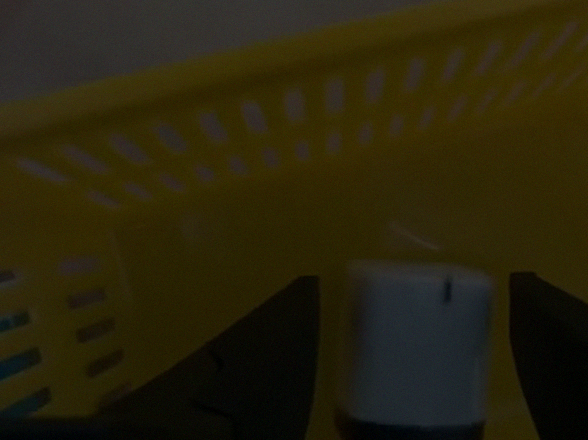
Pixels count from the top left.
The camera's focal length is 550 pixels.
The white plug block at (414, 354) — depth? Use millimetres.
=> 96
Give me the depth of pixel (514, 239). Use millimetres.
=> 131
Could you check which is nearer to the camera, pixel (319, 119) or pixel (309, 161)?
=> pixel (319, 119)
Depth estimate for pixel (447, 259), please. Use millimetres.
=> 132
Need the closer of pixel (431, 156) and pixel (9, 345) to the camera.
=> pixel (9, 345)
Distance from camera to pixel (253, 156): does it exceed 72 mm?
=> yep
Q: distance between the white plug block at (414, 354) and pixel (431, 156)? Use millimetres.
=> 55
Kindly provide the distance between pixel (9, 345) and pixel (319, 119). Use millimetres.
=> 65
